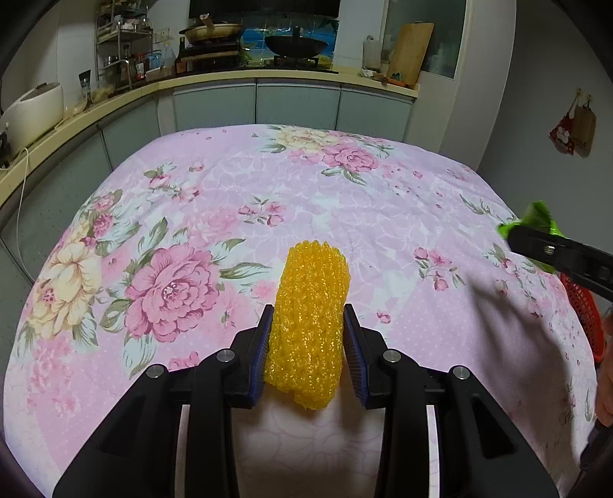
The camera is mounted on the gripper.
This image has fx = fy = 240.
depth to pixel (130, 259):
153 millimeters.
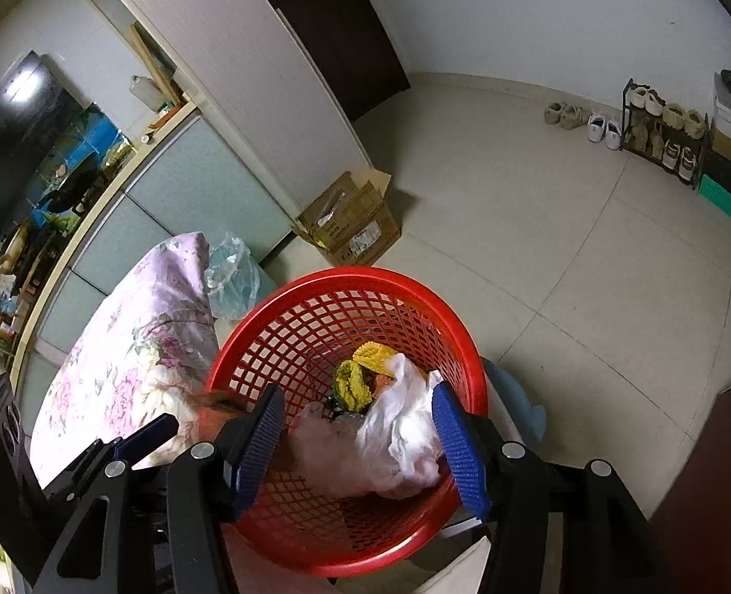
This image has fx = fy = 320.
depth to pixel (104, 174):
909 millimeters.
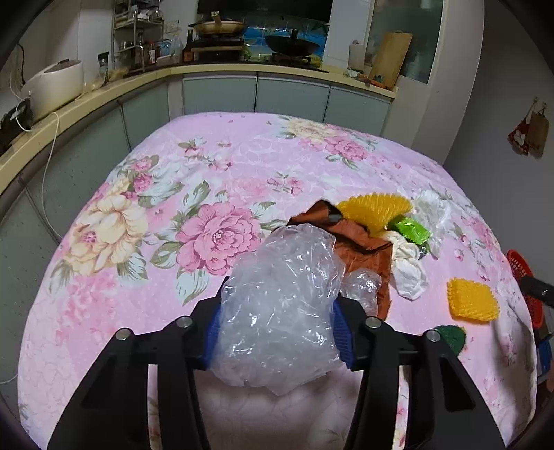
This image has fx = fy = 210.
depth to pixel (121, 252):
153 millimeters.
